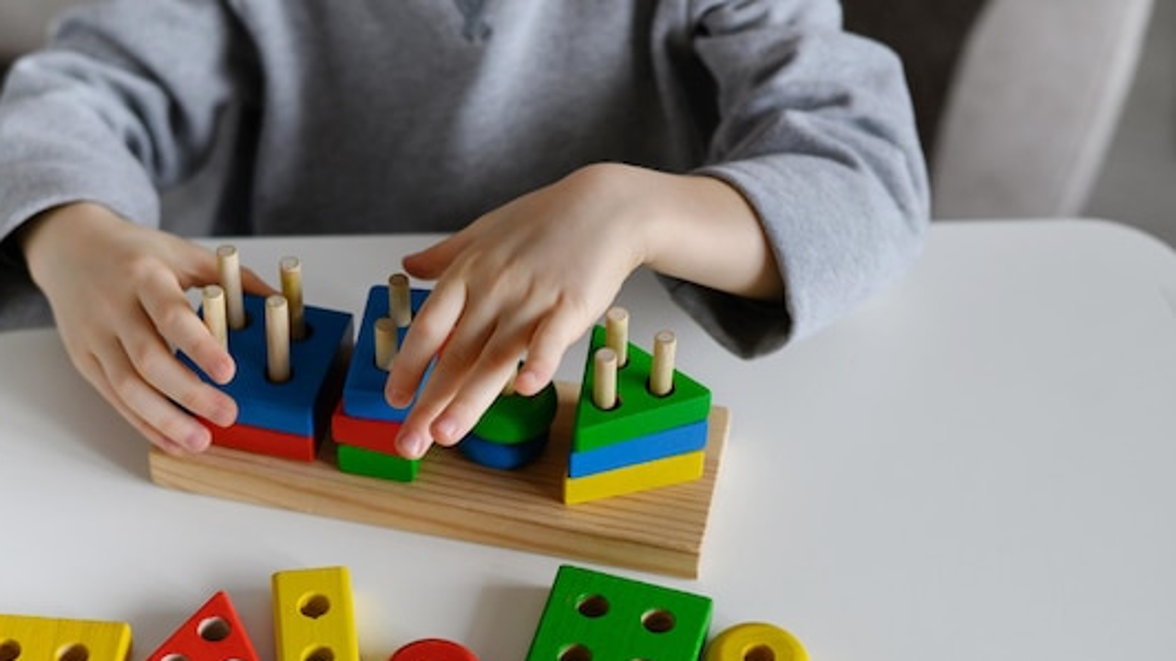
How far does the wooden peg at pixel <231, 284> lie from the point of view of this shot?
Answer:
0.902m
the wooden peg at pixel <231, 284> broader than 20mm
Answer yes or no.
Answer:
no
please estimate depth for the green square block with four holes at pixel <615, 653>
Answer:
0.817m
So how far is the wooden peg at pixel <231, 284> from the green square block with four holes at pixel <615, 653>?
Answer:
0.204m
